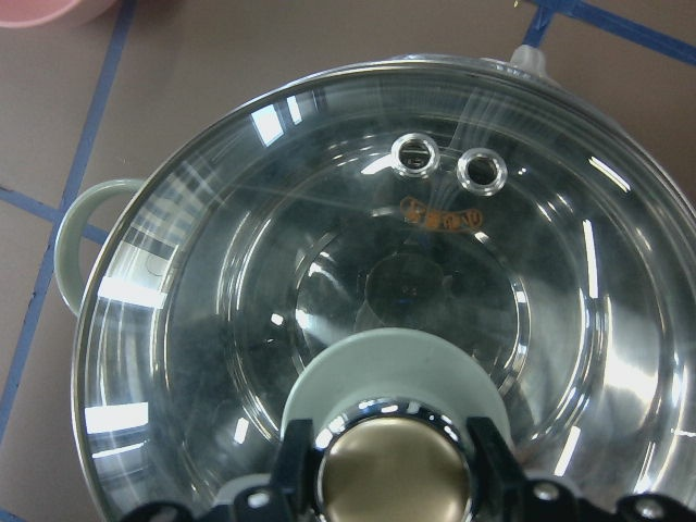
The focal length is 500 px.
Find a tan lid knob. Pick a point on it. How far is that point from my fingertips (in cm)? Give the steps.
Where the fingertips would meet: at (388, 446), depth ≈ 16.0 cm
Tan lid knob: at (397, 479), depth ≈ 13.1 cm
Ahead = object depth − fingertip depth = 13.1 − 16.0 = -2.9 cm
Right of the fingertips ≈ 0.0 cm
Down from the fingertips ≈ -0.2 cm
Total distance = √(ahead² + right² + down²) = √((-2.9)² + 0.0² + (-0.2)²) = 2.9 cm
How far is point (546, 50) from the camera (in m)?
0.292
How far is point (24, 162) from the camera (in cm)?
34.4
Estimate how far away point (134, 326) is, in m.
0.205
